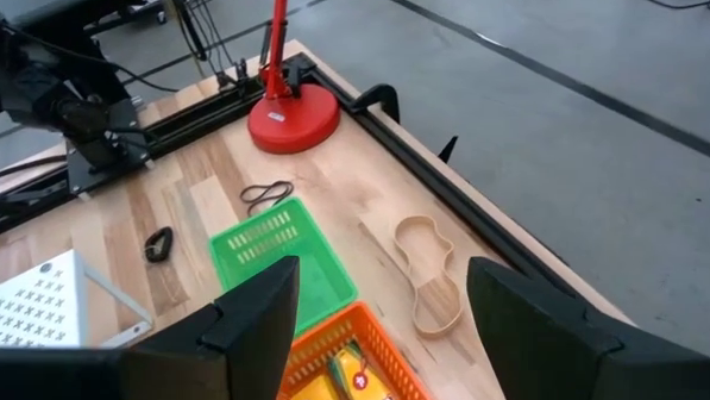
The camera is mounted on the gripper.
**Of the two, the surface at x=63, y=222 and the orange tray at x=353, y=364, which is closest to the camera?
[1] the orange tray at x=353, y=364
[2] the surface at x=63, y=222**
[1] the orange tray at x=353, y=364

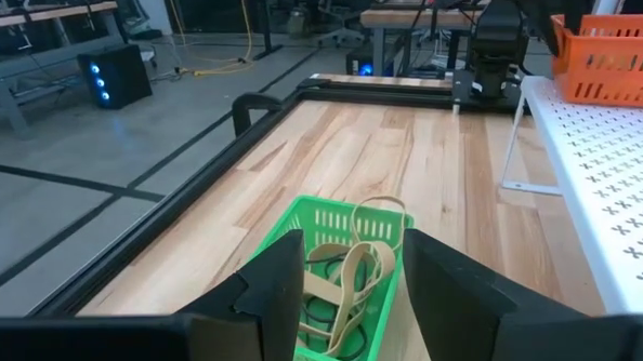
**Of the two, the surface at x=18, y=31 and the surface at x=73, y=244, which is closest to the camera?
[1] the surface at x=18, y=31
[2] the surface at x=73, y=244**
[2] the surface at x=73, y=244

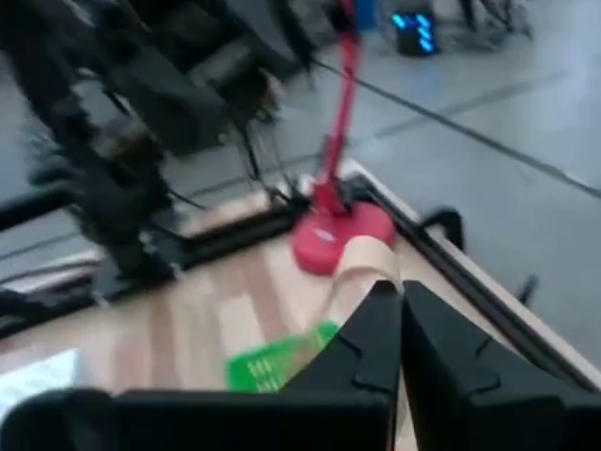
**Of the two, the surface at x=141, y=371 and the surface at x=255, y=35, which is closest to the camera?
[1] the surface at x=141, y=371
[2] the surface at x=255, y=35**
[2] the surface at x=255, y=35

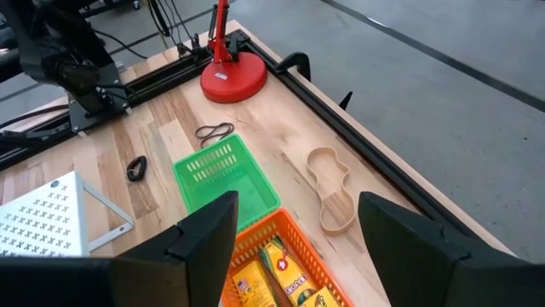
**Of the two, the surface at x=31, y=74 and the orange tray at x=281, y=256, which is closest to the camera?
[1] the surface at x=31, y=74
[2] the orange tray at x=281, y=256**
[2] the orange tray at x=281, y=256

